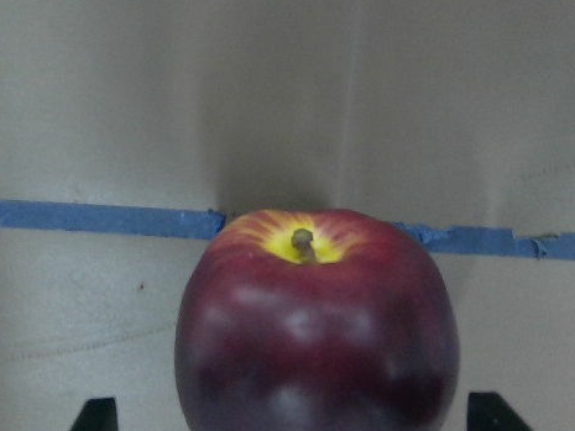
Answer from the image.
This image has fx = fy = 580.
1. How much should the claw move across and up or down to aim at the red apple? Answer in cm.
right 0cm, then up 3cm
